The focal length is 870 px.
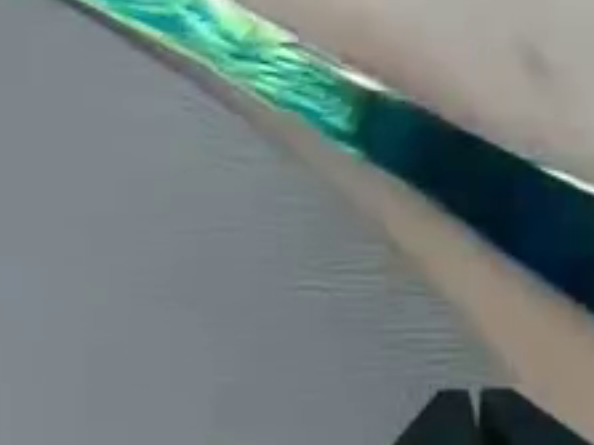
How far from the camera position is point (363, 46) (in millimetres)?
127

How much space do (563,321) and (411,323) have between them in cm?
2.3

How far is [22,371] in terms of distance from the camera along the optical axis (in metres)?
0.144

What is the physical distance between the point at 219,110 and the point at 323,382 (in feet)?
0.146

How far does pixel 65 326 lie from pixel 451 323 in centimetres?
6.1

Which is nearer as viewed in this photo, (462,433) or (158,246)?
(462,433)

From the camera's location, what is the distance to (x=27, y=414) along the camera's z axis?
0.144m

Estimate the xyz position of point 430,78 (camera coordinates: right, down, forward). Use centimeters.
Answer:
(2.0, -2.1, 12.6)

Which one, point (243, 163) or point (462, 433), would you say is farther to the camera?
point (243, 163)

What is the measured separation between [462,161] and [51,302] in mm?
68

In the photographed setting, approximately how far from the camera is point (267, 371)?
0.136 meters

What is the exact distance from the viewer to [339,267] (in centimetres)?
13.2

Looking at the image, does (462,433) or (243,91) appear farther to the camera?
(243,91)

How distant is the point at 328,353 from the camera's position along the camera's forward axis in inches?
5.28

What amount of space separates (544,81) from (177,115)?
0.055 meters

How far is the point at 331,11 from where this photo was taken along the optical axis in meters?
0.127

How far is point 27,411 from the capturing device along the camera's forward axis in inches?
5.68

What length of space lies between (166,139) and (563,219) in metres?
0.061

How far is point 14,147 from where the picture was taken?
13.8cm

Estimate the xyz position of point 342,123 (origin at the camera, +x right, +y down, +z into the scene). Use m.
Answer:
(0.007, -0.014, 0.129)

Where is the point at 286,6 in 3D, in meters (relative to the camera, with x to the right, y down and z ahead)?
(-0.001, -0.031, 0.128)
